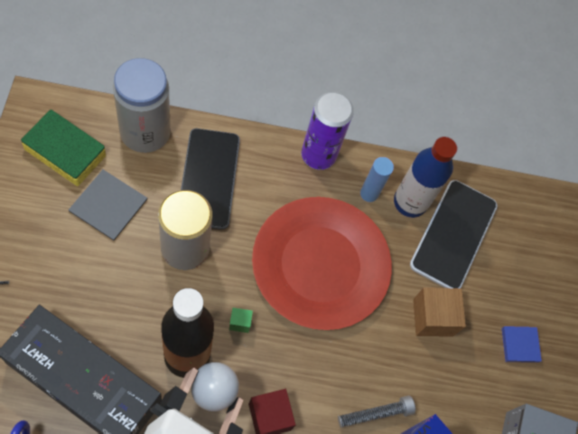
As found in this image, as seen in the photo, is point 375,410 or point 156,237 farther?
point 156,237

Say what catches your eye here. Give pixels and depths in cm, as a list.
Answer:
- block [439,312]: 102.4 cm
- bolt [379,412]: 99.6 cm

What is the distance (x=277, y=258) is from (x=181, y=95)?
1.267 meters

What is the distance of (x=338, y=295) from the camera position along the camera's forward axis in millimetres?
1068

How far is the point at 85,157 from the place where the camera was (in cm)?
107.5

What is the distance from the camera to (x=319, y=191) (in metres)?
1.131

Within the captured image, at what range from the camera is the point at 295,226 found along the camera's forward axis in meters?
1.096

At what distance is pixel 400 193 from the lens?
1.104 metres

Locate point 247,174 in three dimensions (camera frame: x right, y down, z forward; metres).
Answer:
(-0.061, -0.062, 1.128)

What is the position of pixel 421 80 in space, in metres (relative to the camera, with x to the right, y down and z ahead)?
(0.399, -0.410, 2.362)

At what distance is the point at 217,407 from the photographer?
2.805ft

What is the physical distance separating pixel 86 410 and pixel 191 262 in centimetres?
23.0

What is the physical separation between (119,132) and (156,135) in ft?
0.215

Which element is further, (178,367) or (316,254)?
(316,254)

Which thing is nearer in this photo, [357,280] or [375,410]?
[375,410]

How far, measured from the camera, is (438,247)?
1.110 m

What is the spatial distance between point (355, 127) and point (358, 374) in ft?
4.349

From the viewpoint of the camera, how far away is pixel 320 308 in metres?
1.052
